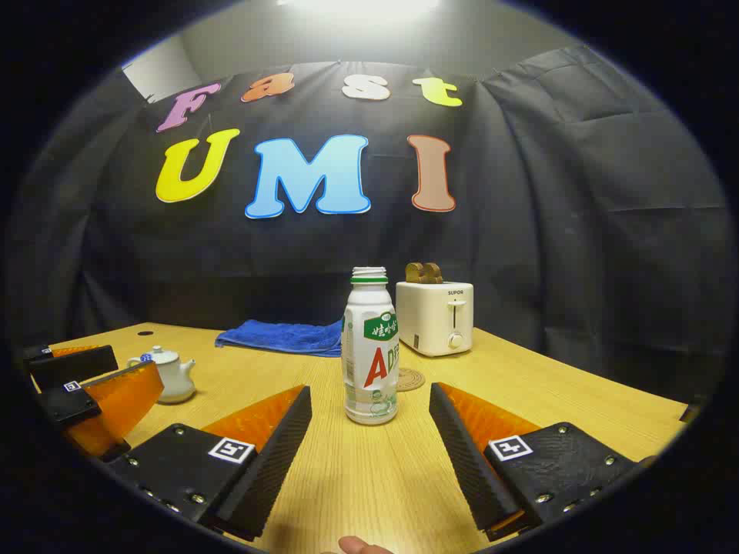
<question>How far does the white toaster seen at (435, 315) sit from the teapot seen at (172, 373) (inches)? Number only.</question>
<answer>17.7</answer>
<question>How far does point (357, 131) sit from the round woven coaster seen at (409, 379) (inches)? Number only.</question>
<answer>30.5</answer>
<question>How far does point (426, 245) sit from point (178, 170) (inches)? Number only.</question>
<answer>35.2</answer>
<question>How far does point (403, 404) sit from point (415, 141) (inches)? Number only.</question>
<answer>32.0</answer>
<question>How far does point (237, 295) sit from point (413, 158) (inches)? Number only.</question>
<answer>27.9</answer>
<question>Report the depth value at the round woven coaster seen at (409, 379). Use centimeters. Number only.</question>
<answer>36.3</answer>
